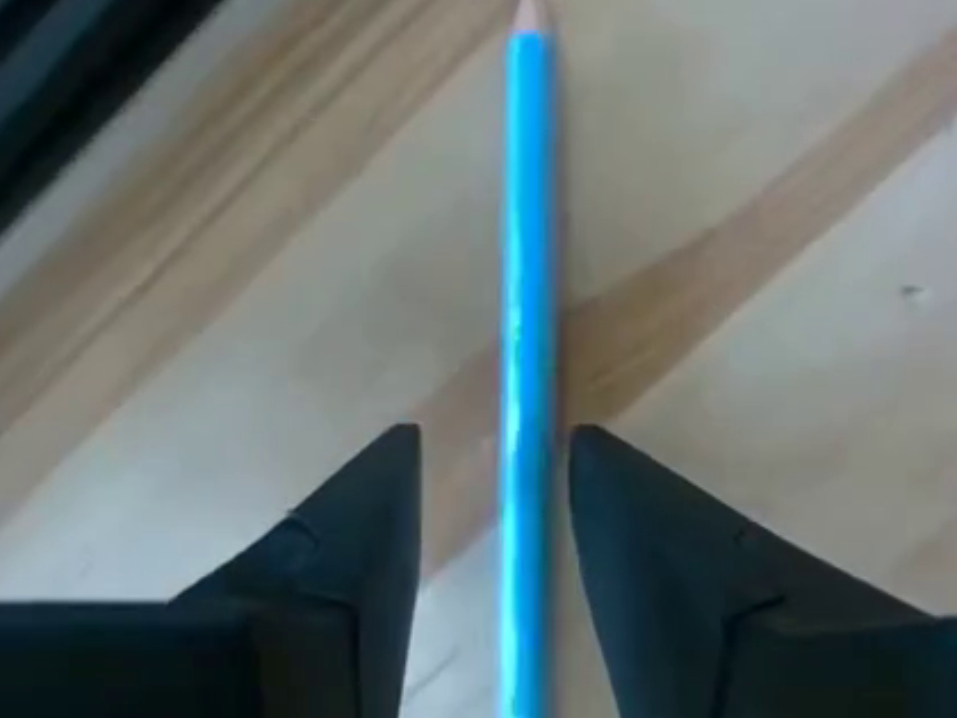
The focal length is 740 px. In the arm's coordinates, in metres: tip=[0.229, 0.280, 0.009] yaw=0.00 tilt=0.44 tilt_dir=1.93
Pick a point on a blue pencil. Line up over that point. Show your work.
Blue pencil: at (527, 331)
Spot straight below the gripper: (507, 463)
Error right in the picture: about 0.004 m
Error up in the picture: about 0.020 m
Picture right, in the arm's axes = (cos(yaw), sin(yaw)) = (cos(0.00), sin(0.00)) = (1.000, 0.000)
Picture up, in the arm's axes = (-sin(yaw), cos(yaw)) = (0.000, 1.000)
Move = error right * picture right + error up * picture up = 0.004 * (1.000, 0.000) + 0.020 * (0.000, 1.000) = (0.004, 0.020) m
Target = tip + move = (0.229, 0.280) + (0.004, 0.020) = (0.233, 0.300) m
Distance to move = sqrt(0.004^2 + 0.020^2) = 0.02040 m
Lined up before the move (within 0.02 m)? 0.02040 >= 0.02, so no
